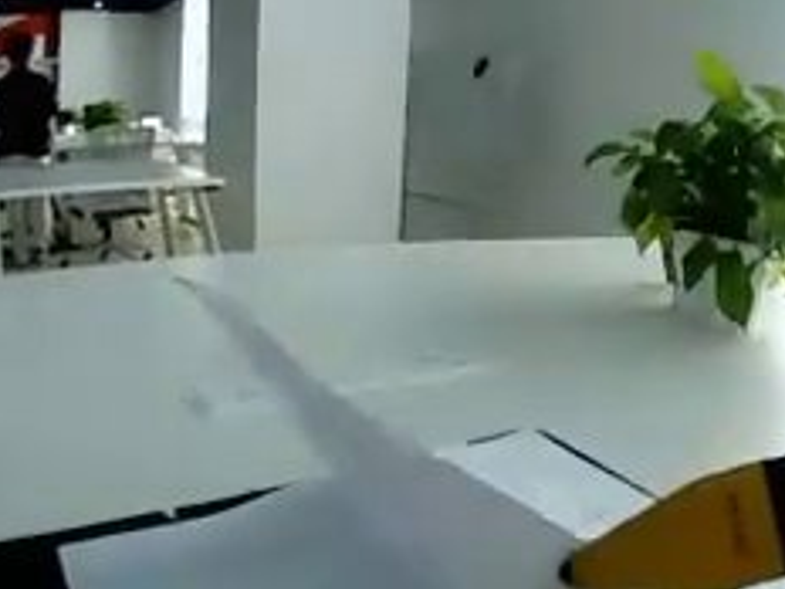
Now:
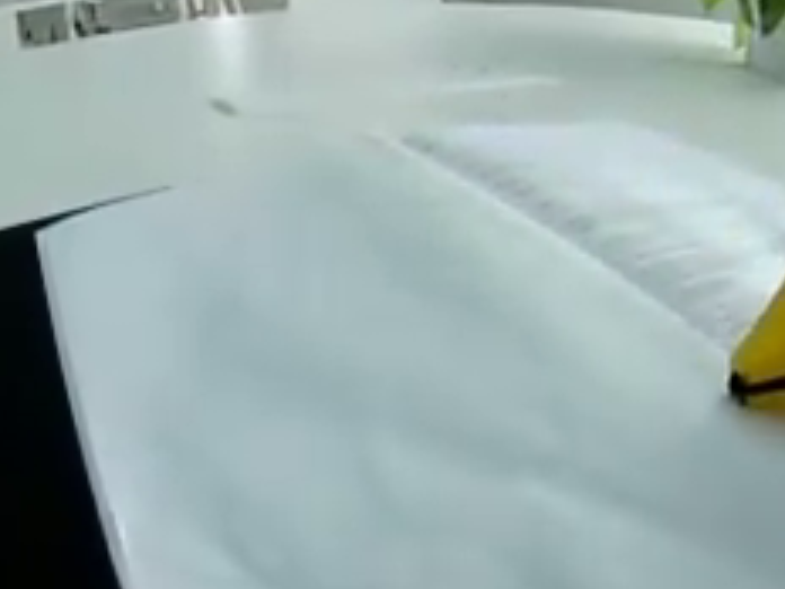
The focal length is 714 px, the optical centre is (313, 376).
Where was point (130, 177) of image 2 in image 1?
[127, 491]
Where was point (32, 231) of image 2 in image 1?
[55, 546]
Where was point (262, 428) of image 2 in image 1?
out of view
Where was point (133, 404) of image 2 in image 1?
out of view
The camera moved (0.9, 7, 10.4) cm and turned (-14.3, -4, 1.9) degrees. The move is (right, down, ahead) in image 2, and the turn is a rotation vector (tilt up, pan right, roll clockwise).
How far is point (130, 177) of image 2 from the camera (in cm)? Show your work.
In image 1: (127, 491)
Lens distortion: too large to triangulate
Depth ≈ 36.3 cm
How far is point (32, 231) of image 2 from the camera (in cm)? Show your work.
In image 1: (55, 546)
Lens distortion: too large to triangulate
Depth ≈ 31.2 cm
